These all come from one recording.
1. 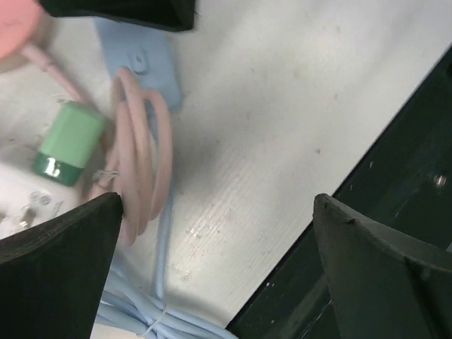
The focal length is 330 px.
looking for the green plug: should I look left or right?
left
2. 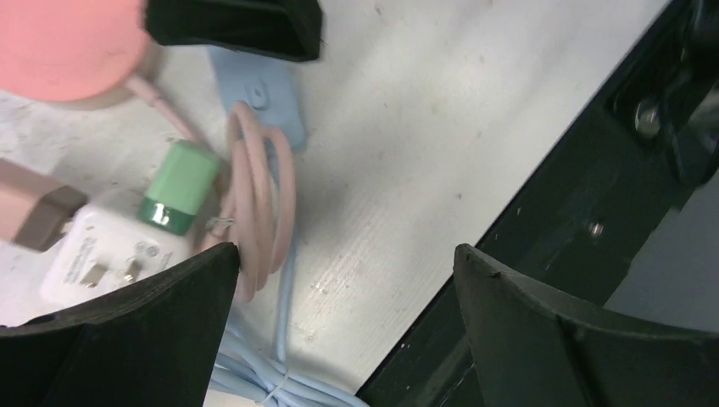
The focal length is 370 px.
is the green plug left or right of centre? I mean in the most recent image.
left
